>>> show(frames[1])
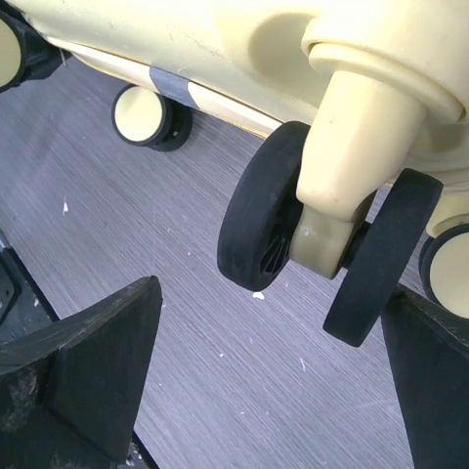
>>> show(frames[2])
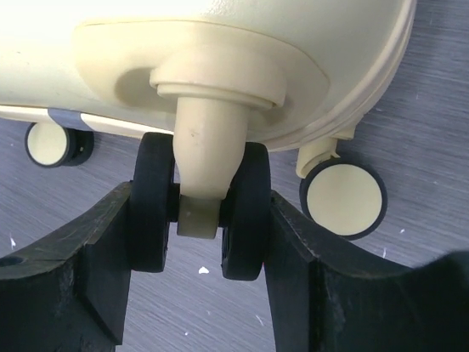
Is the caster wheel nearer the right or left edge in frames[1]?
left

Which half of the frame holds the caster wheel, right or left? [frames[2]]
right

